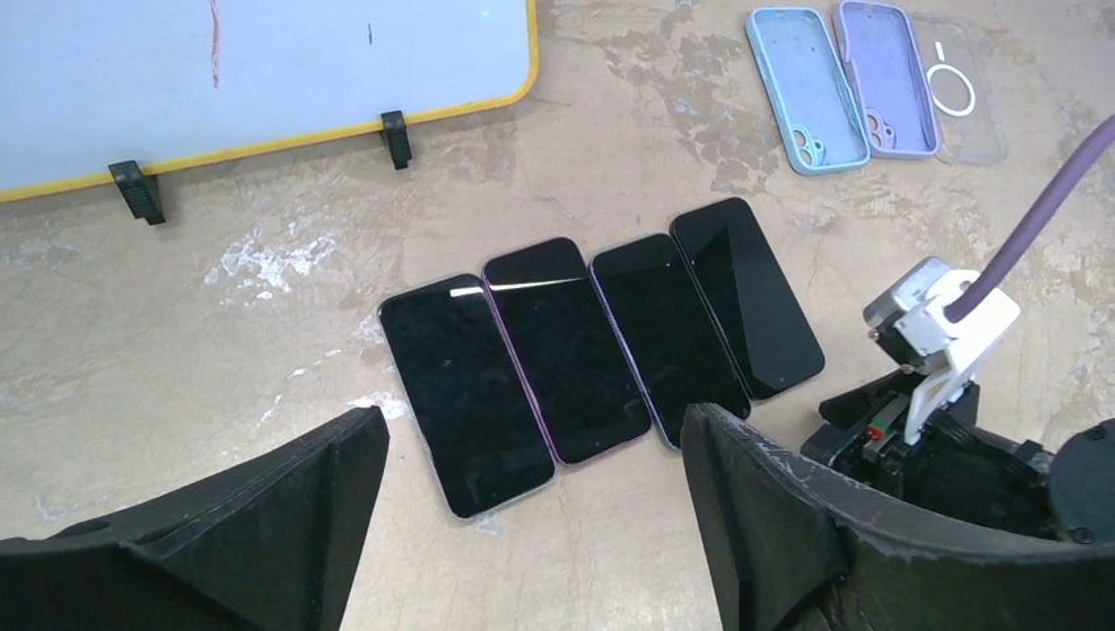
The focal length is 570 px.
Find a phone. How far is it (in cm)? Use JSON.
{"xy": [470, 404], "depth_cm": 35.2}
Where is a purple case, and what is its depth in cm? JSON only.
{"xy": [876, 45], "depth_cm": 50.7}
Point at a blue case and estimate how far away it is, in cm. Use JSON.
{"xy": [818, 118], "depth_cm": 47.2}
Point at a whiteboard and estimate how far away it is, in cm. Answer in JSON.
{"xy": [172, 84], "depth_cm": 30.1}
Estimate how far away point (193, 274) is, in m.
0.339
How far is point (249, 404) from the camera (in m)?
0.330
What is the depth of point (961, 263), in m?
0.477
